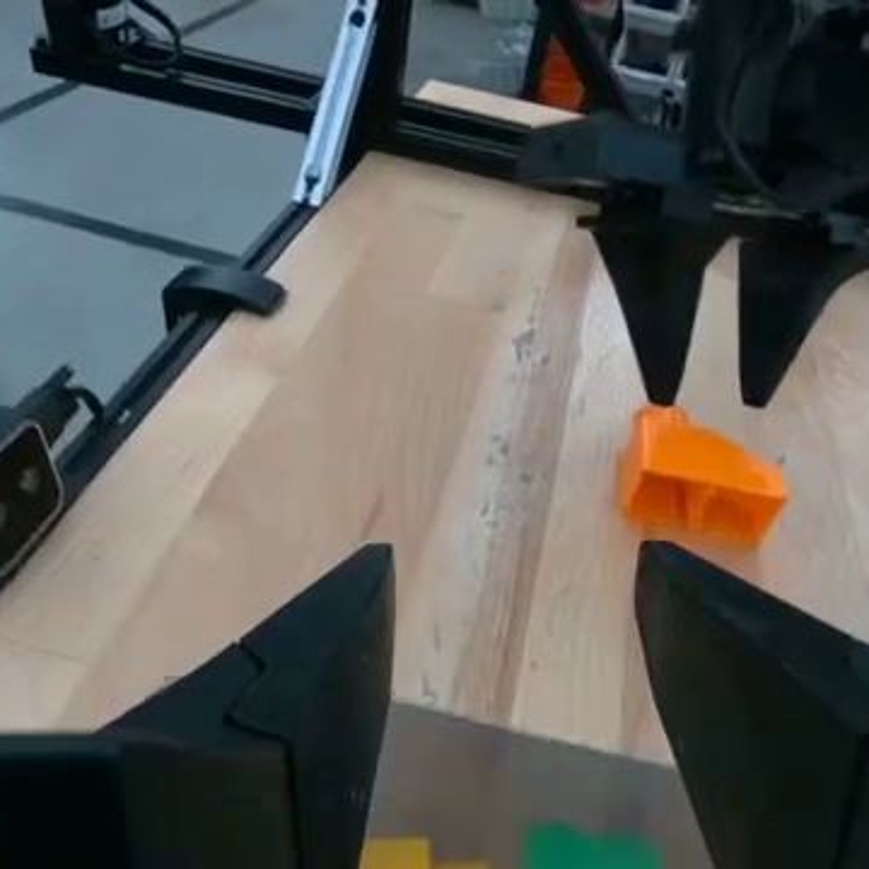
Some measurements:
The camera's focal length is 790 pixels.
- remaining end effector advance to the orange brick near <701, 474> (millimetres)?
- 208 millimetres
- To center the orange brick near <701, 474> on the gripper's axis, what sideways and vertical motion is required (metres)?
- right: 0.100 metres and down: 0.074 metres
